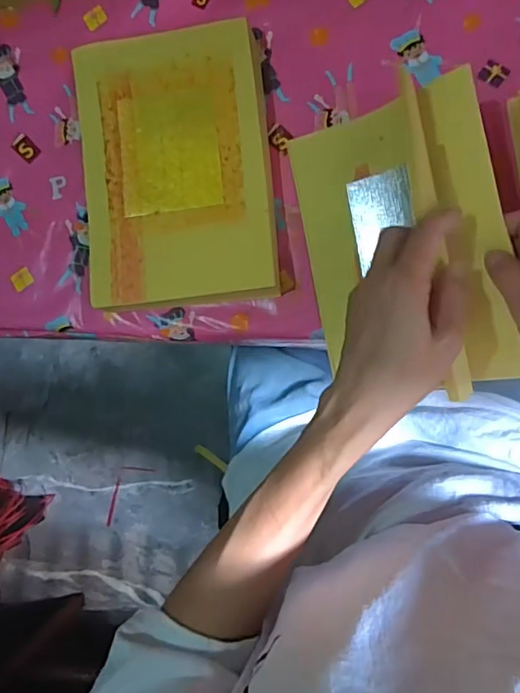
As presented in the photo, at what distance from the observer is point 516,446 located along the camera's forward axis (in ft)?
1.704

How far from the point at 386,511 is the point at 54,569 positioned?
3.750ft

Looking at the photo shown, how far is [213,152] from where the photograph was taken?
42.1 cm

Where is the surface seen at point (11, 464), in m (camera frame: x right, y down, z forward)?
(-0.631, 0.298, 1.334)

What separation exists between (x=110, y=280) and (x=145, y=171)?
99 millimetres

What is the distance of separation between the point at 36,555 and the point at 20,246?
3.581 ft

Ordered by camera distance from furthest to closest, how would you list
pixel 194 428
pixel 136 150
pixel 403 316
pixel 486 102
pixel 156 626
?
pixel 194 428
pixel 136 150
pixel 486 102
pixel 156 626
pixel 403 316

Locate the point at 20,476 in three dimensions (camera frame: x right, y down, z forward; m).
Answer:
(-0.605, 0.325, 1.328)

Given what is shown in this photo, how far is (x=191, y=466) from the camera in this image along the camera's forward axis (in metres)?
1.265

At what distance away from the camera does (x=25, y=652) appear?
4.226ft

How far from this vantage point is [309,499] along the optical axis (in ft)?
1.013

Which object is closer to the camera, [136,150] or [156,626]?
[156,626]

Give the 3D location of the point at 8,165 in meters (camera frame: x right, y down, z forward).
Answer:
(-0.239, -0.173, 0.483)

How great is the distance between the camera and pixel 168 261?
16.74 inches

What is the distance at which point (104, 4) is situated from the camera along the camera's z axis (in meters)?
0.463

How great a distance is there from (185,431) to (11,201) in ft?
2.783

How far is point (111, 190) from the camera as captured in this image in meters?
0.439

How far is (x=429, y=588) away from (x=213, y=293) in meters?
0.263

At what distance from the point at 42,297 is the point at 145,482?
0.882 metres

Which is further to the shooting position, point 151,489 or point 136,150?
point 151,489

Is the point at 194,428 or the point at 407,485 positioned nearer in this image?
the point at 407,485

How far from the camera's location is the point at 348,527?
0.448m

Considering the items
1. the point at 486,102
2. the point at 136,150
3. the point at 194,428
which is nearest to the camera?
the point at 486,102
